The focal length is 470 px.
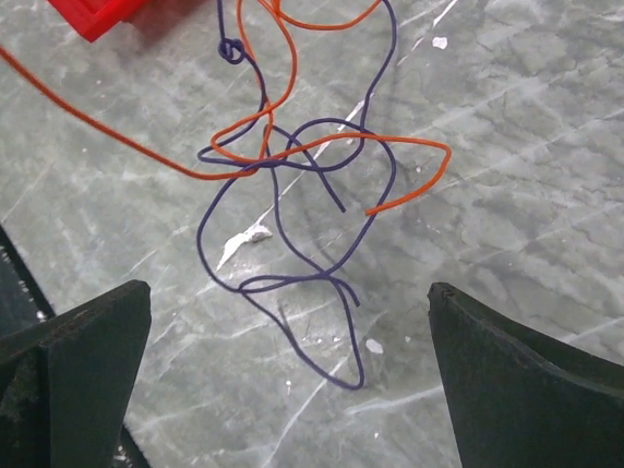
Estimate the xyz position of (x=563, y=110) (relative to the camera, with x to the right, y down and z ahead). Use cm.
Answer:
(10.4, -5.1, 19.7)

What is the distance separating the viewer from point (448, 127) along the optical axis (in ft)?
0.70

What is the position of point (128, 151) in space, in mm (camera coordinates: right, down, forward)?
(-110, -49, 280)

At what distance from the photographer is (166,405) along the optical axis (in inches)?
9.79

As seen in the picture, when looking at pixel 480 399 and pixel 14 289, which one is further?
pixel 14 289

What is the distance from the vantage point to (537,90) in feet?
0.66

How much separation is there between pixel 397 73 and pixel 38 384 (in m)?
0.20

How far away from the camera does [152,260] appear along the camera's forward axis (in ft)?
0.87

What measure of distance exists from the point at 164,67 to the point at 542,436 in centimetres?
27.1

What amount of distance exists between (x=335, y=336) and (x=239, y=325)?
0.05m

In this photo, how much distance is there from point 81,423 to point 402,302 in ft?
0.47

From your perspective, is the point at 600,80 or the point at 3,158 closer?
the point at 600,80

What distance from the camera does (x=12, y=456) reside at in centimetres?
7.9

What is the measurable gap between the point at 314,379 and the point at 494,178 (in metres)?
0.12

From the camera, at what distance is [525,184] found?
0.651ft

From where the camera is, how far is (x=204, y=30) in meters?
0.27

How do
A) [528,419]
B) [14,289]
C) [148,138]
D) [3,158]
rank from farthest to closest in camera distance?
[3,158], [14,289], [148,138], [528,419]

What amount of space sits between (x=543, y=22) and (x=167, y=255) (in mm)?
215

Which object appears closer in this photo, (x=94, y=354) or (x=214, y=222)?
(x=94, y=354)

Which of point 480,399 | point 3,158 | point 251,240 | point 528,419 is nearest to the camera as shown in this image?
point 528,419

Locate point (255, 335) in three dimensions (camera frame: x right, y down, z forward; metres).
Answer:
(-0.028, 0.050, 0.235)

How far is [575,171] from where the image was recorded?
19.2 centimetres

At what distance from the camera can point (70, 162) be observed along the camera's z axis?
11.69 inches
